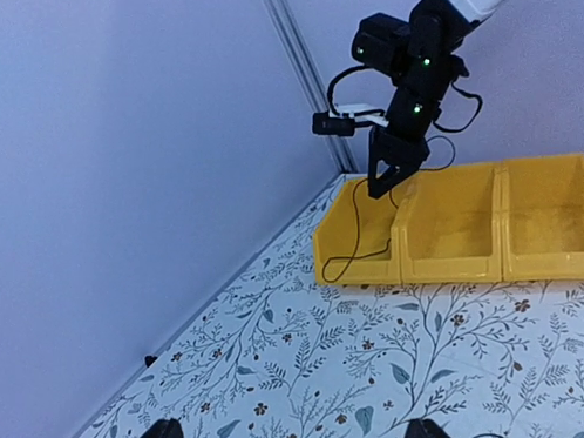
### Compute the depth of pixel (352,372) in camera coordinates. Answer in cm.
41.1 cm.

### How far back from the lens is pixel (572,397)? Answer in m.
0.270 m.

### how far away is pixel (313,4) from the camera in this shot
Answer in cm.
68.7 cm.

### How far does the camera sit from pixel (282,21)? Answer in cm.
73.0 cm.

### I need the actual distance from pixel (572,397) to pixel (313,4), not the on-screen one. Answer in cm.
73.1 cm.

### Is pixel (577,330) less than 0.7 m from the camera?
Yes.

